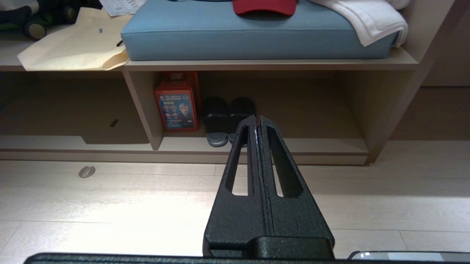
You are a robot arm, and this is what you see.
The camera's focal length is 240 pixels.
<question>Pick the nearer of the white towel @ (376, 19) and the slipper @ (214, 105). Format: JSON</question>
<answer>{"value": "white towel"}</answer>
<question>Verify: width of the slipper @ (214, 105) > 2.4 inches? Format: JSON</question>
<answer>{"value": true}</answer>
<question>How far is the slipper @ (214, 105) to the blue cushion @ (186, 29) (inches)? Round it. Format: JSON</question>
<answer>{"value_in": 17}</answer>
